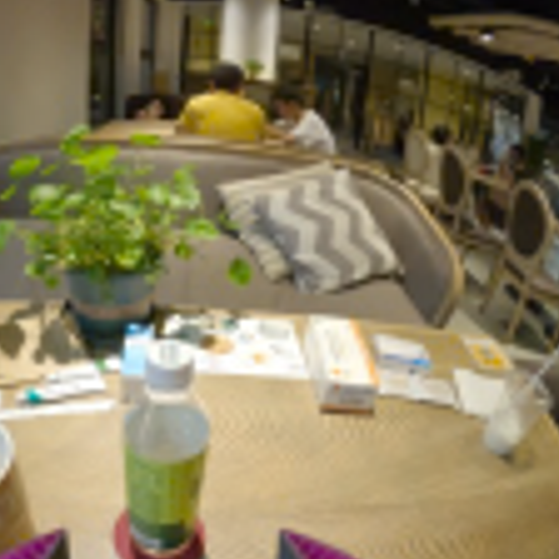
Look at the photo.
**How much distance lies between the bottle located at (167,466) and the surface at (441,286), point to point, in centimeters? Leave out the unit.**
120.1

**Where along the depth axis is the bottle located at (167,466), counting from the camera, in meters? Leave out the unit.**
0.263

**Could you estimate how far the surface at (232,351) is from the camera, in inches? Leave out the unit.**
25.1

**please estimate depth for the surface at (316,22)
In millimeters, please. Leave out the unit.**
5092

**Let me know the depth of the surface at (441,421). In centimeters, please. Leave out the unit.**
59.2

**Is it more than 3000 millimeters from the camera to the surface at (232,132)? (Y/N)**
N

